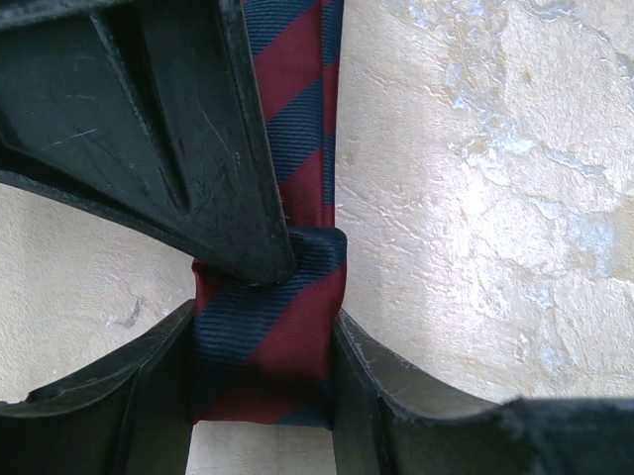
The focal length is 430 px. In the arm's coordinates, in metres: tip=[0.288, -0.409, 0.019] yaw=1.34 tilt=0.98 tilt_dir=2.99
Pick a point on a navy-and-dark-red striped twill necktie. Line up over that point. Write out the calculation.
Navy-and-dark-red striped twill necktie: pixel (263, 326)
Where the gripper would land: (263, 309)
Error right in the picture ≈ 0.004 m
Error up in the picture ≈ -0.004 m
Picture right, in the arm's axes = (cos(yaw), sin(yaw)) = (cos(1.34), sin(1.34)) = (0.229, 0.973)
Picture up, in the arm's axes = (-sin(yaw), cos(yaw)) = (-0.973, 0.229)
Move = error right × picture right + error up × picture up = 0.004 × (0.229, 0.973) + (-0.004) × (-0.973, 0.229) = (0.005, 0.003) m
New position = tip + move = (0.288, -0.409) + (0.005, 0.003) = (0.293, -0.406) m
Distance to move = √(0.005² + 0.003²) = 0.006 m
Lined up already (within 0.02 m)? 0.006 < 0.02, so yes
